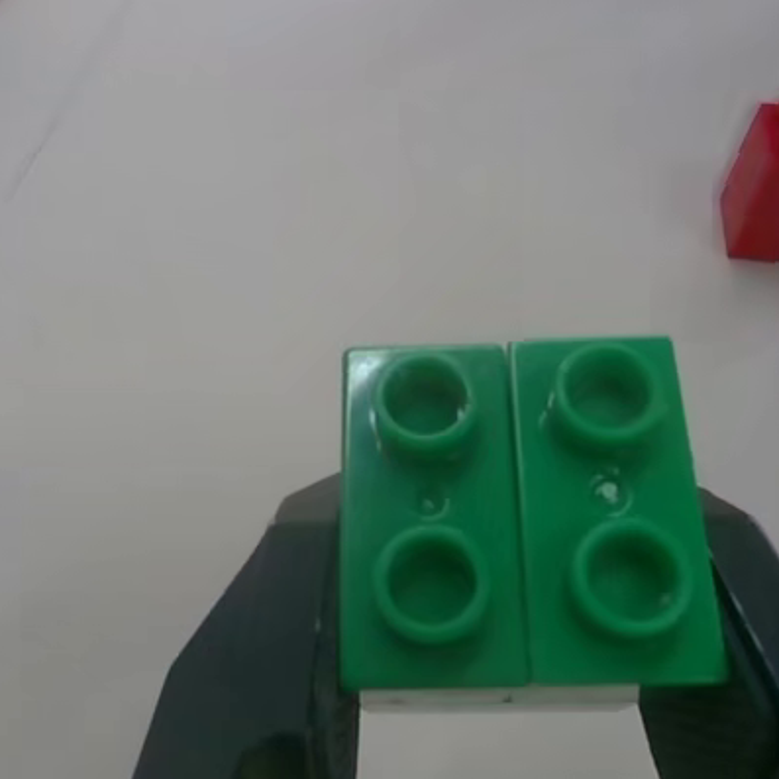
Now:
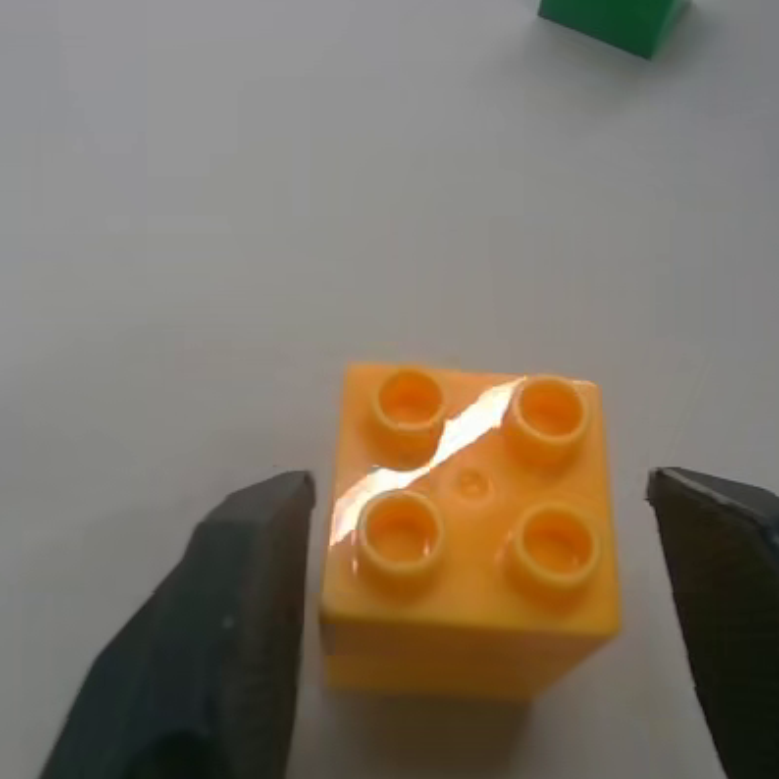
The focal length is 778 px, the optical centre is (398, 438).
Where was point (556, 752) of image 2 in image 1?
out of view
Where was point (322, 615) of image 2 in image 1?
moved
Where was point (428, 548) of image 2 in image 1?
moved
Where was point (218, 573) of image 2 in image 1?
on the gripper
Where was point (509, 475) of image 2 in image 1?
moved
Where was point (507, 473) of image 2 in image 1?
moved
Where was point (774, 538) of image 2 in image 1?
on the gripper
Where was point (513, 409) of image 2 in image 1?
moved
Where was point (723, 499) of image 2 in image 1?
on the gripper
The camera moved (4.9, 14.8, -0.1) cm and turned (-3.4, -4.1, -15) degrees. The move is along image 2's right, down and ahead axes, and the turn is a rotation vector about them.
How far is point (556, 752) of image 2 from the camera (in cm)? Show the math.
Match in image 1: out of view, so can't triangulate
Depth ≈ 9.6 cm
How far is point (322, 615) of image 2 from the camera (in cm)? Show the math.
Match in image 1: it moved, so can't triangulate
Depth ≈ 8.1 cm
